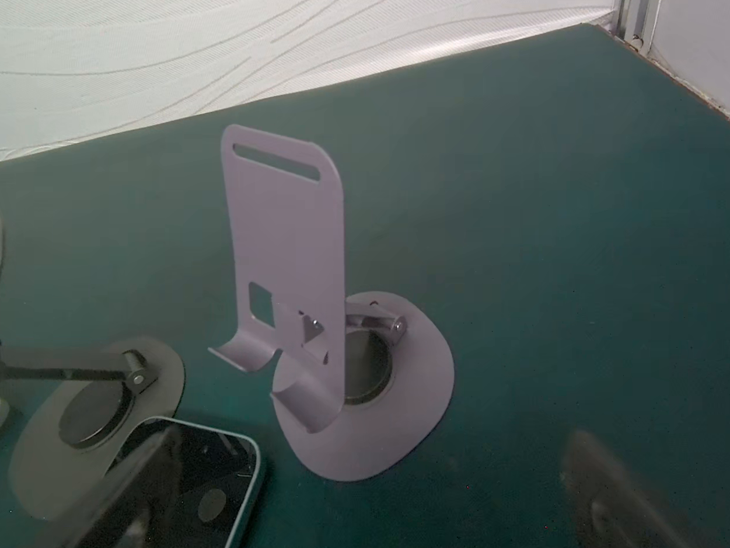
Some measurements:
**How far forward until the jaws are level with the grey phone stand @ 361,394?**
6.8 cm in the pointing direction.

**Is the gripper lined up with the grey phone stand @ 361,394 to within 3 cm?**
nope

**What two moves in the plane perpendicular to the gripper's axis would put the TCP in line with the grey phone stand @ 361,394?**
Shift 0.3 cm to the left and 5.4 cm down.

